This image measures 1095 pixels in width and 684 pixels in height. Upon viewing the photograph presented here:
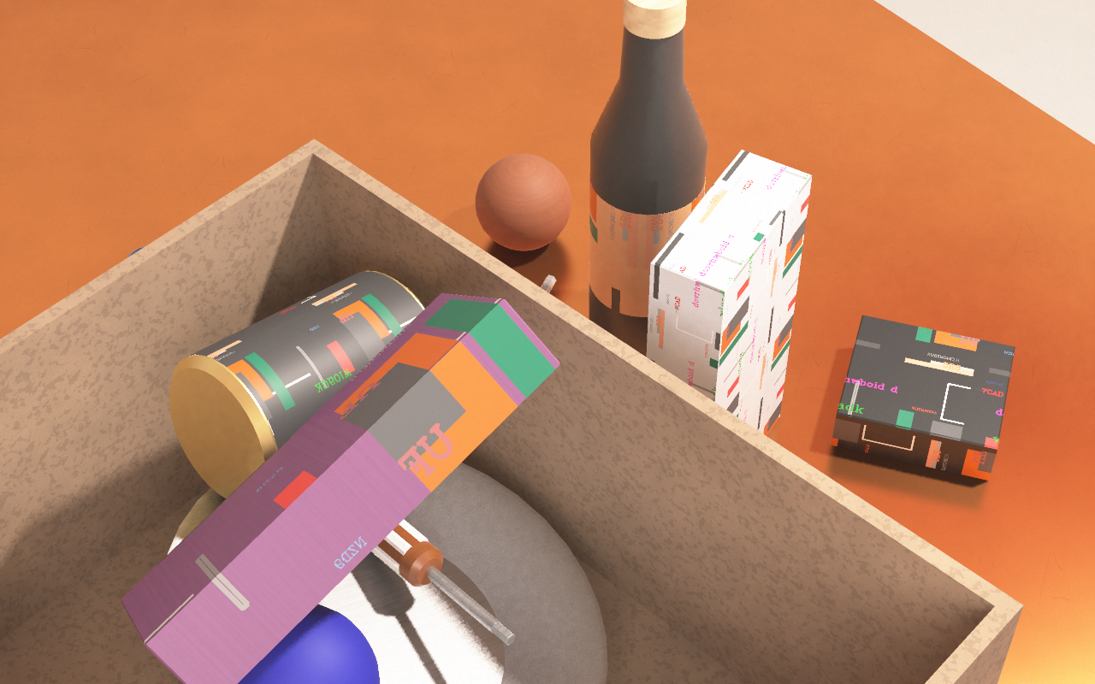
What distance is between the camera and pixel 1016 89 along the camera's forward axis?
2176 mm

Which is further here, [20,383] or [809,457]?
[809,457]

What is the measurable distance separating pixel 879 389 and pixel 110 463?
1.300 ft

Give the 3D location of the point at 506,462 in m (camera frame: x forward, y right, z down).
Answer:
(0.864, -0.020, 0.061)

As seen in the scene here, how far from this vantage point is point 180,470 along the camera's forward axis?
0.876m

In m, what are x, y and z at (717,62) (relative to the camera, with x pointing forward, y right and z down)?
(1.145, 0.113, -0.186)

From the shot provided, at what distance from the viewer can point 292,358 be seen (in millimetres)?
746

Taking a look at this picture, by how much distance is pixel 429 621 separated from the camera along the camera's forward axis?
789mm

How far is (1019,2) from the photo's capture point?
2301 mm

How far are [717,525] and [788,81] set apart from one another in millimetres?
461

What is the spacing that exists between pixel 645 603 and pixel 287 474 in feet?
0.781

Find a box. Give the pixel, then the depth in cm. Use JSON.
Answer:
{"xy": [924, 397], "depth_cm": 90.5}

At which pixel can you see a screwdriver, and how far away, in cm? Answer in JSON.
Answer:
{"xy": [426, 569], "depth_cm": 77.3}

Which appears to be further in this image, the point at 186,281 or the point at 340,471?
the point at 186,281

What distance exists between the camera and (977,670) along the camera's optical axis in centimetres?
64.2

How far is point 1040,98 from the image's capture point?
216.2cm

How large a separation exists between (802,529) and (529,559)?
16.1cm

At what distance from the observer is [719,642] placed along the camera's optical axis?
811 millimetres

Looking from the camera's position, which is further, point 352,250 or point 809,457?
point 809,457
